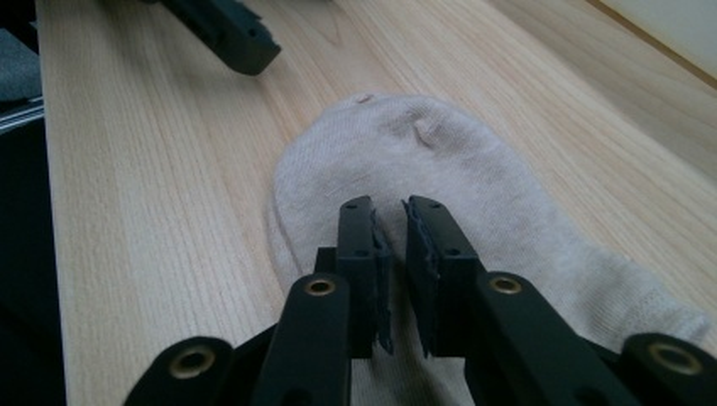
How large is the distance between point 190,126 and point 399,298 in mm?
108

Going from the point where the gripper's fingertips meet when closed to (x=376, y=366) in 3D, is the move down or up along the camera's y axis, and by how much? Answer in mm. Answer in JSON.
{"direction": "down", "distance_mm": 32}

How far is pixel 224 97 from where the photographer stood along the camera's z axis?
0.500 ft

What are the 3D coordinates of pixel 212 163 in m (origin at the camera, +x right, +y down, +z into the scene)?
(-0.053, -0.014, 0.135)

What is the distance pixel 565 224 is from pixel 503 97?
68mm

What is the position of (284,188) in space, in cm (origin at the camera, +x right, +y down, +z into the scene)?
(-2.1, -0.4, 10.6)

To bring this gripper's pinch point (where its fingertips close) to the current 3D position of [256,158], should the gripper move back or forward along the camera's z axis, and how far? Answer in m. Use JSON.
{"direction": "forward", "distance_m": 0.023}

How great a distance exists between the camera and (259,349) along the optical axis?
0.06 metres

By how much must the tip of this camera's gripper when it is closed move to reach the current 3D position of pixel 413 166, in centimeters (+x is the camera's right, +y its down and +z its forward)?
(0.7, -1.7, -0.7)

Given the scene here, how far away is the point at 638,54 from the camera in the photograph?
158 mm

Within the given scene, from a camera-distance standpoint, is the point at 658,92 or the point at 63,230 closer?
the point at 63,230

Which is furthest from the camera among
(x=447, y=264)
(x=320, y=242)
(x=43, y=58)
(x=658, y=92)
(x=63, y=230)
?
(x=43, y=58)

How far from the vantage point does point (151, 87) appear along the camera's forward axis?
0.16 meters

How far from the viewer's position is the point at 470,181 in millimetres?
102

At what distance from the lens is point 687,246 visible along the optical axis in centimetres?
11.3

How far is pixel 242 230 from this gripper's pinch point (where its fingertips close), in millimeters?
47

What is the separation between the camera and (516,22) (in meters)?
0.17

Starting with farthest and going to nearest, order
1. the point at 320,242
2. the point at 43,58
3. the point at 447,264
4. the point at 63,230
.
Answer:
the point at 43,58 → the point at 63,230 → the point at 320,242 → the point at 447,264

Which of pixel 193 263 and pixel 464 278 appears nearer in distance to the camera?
pixel 464 278

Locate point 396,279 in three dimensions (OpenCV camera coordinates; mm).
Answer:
(10, 19, 92)

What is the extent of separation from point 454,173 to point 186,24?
0.11 m

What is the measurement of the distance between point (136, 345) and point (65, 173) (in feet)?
0.25

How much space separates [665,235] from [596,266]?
0.150 ft

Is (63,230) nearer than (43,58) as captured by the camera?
Yes

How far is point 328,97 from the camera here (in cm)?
15.0

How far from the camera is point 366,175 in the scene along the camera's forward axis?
102 mm

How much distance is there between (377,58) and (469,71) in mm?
40
